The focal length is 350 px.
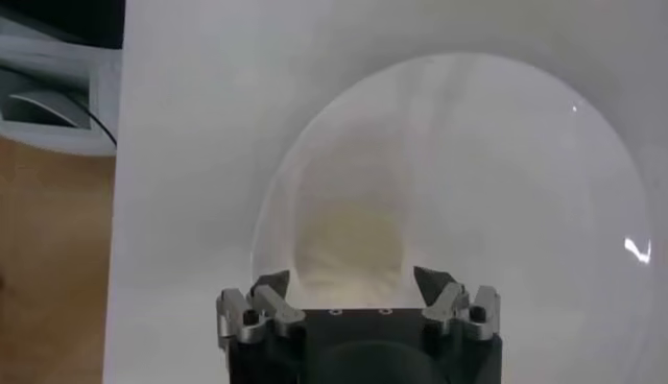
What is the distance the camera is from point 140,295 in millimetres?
247

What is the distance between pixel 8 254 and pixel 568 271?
1.113m

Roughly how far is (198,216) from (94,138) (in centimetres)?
63.5

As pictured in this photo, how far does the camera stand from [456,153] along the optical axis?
0.266 metres

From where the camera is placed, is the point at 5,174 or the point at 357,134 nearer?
the point at 357,134

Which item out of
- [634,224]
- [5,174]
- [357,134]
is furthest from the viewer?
[5,174]

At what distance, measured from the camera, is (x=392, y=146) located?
0.839 ft

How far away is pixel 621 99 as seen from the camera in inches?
11.31

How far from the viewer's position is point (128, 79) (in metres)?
0.240

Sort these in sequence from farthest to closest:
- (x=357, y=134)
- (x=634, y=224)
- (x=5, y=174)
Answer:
1. (x=5, y=174)
2. (x=634, y=224)
3. (x=357, y=134)

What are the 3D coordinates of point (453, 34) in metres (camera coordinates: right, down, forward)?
(0.091, -0.128, 0.267)

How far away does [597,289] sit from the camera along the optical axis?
0.936 ft

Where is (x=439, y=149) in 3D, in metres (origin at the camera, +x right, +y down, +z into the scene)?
(0.079, -0.037, 0.263)

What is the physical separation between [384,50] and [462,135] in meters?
0.088

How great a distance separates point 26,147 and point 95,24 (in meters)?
0.376

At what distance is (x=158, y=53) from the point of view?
0.241 m

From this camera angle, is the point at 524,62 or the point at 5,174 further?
the point at 5,174

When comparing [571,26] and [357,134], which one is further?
[571,26]

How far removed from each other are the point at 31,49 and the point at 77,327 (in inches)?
25.00

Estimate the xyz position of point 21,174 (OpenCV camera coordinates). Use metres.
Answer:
(-0.748, -0.056, 0.807)

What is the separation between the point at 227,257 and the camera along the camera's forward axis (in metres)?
0.254

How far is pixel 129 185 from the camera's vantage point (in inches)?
9.57

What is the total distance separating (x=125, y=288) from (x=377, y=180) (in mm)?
199
